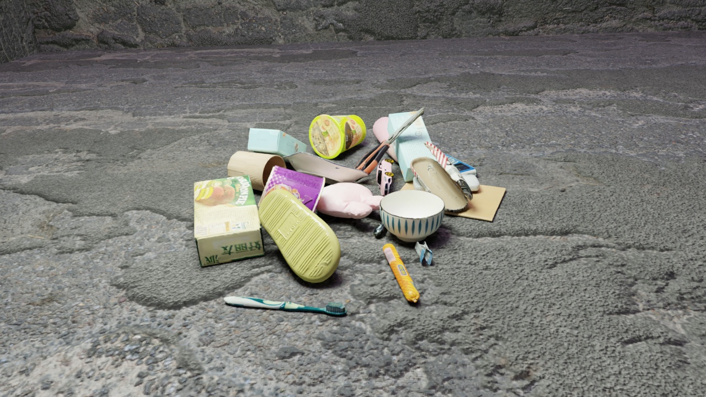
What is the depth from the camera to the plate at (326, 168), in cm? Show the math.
Opposite edges: (285, 157), (362, 178)
True size parallel to the image plane ≈ 17.2 cm
Size in the image = √((362 - 285)² + (178 - 157)²) = 80 px
Focal length ≈ 510 px
Depth = focal length × true size / size in the image = 510 × 17.2 / 80 = 109.7 cm
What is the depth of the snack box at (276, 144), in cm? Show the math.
Opposite edges: (248, 137), (306, 149)
True size parallel to the image plane ≈ 13.9 cm
Size in the image = √((306 - 248)² + (149 - 137)²) = 59 px
Depth = focal length × true size / size in the image = 510 × 13.9 / 59 = 120.2 cm
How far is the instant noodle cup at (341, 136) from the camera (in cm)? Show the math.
Opposite edges: (309, 135), (365, 135)
True size parallel to the image plane ≈ 14.6 cm
Size in the image = 365 - 309 = 56 px
Depth = focal length × true size / size in the image = 510 × 14.6 / 56 = 133.0 cm
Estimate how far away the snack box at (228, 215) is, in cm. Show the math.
Opposite edges: (217, 178), (232, 260)
True size parallel to the image plane ≈ 15.9 cm
Size in the image = √((232 - 217)² + (260 - 178)²) = 83 px
Depth = focal length × true size / size in the image = 510 × 15.9 / 83 = 97.7 cm
